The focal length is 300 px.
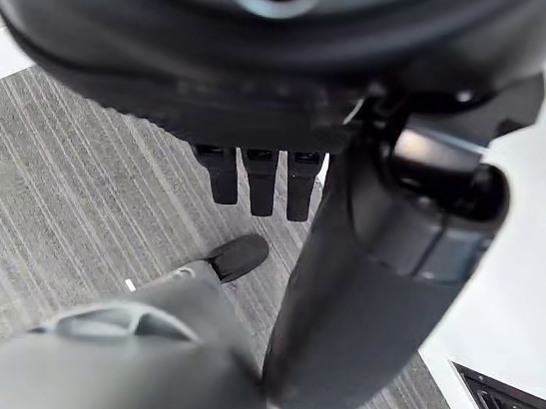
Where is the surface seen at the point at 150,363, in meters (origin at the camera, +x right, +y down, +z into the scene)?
(-0.035, 0.046, 0.088)

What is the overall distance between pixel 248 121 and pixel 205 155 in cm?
6.7

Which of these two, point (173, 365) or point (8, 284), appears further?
point (8, 284)

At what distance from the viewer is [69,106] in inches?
23.02

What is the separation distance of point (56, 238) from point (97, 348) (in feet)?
1.85

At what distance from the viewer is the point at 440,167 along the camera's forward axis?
0.165 ft

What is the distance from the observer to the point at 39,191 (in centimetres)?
56.1

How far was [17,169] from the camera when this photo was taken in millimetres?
564

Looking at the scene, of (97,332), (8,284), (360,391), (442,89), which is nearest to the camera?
(442,89)

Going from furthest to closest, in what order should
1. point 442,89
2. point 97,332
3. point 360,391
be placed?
point 97,332 → point 360,391 → point 442,89

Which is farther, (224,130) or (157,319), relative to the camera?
(157,319)

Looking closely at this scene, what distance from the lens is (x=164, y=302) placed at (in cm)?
14.9

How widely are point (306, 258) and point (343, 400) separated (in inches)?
1.65

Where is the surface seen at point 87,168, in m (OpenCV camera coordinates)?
(-0.327, -0.063, 0.569)

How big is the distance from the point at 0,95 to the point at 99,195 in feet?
0.82

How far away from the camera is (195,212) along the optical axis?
1.874 ft

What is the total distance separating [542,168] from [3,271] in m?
0.75

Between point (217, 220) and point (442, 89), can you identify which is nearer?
point (442, 89)

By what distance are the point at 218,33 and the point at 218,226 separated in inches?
21.22

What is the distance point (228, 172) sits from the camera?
14.5cm

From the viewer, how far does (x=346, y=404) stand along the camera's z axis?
7.8 centimetres

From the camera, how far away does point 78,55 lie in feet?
0.17

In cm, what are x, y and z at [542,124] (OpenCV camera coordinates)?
(18.0, -5.4, 19.3)
